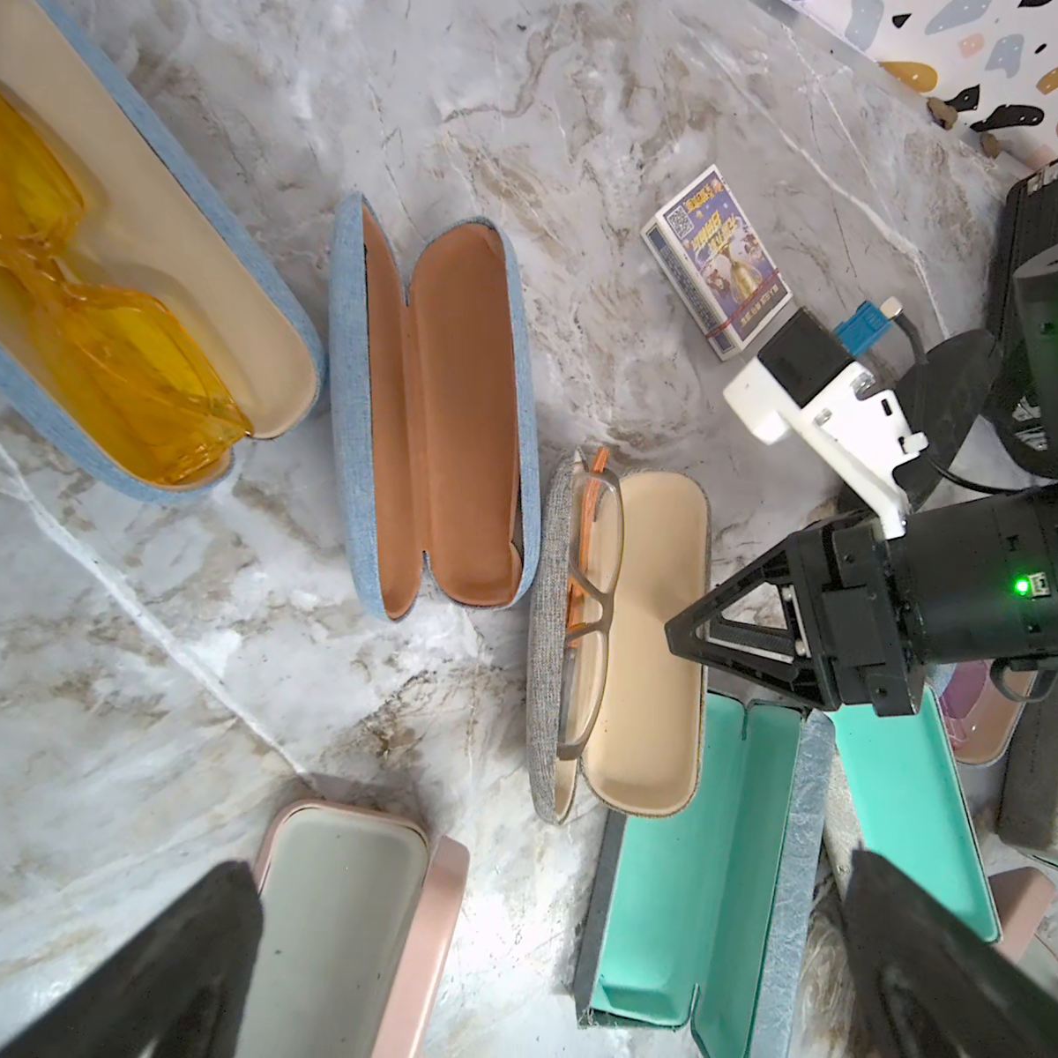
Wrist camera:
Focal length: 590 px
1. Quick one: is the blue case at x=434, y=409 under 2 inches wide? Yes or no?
No
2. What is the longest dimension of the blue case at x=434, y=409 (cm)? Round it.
15 centimeters
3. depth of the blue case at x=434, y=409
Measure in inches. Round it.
11 inches
